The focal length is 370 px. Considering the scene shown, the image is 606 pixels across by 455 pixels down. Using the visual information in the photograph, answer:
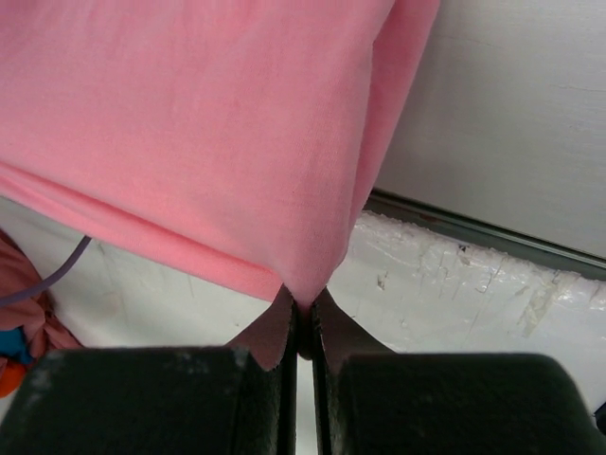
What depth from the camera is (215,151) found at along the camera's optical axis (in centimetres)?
12.9

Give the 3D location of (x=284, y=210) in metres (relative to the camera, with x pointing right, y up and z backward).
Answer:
(-0.008, 0.007, -0.110)

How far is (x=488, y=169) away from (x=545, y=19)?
0.190ft

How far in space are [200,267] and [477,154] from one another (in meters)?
0.128

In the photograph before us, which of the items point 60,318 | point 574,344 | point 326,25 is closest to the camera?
point 326,25

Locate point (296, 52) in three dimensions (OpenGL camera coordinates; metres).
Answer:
(-0.004, 0.058, -0.119)

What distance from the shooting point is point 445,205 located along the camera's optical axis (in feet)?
0.591

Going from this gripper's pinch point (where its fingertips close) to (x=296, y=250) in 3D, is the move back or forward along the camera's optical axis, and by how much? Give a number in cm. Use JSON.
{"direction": "back", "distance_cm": 3.9}

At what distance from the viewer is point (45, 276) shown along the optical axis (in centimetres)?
47.5

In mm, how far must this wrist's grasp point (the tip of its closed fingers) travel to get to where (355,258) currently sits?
69

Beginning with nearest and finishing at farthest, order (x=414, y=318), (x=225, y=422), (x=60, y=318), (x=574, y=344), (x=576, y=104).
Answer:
(x=225, y=422)
(x=576, y=104)
(x=574, y=344)
(x=414, y=318)
(x=60, y=318)

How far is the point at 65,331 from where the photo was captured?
0.535 m

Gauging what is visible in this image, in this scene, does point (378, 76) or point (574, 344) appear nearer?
point (378, 76)

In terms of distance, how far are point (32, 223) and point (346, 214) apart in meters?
0.442

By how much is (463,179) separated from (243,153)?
10.4 centimetres

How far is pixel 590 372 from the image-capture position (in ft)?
0.582

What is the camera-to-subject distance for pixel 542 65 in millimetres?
136

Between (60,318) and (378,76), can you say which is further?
(60,318)

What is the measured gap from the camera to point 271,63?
0.403 ft

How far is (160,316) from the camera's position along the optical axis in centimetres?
38.0

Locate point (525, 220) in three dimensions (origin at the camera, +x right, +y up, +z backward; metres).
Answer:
(0.096, 0.006, -0.166)

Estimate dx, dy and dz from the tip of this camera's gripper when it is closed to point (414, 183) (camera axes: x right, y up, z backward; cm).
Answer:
(5.2, 4.2, -3.3)

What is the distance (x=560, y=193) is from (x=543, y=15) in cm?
6.9

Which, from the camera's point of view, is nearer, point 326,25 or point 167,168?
point 326,25

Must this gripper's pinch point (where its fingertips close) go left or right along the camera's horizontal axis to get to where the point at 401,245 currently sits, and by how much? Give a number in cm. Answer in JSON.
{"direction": "right", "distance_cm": 4.8}

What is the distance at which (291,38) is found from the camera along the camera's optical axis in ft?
0.396

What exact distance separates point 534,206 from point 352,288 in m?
0.107
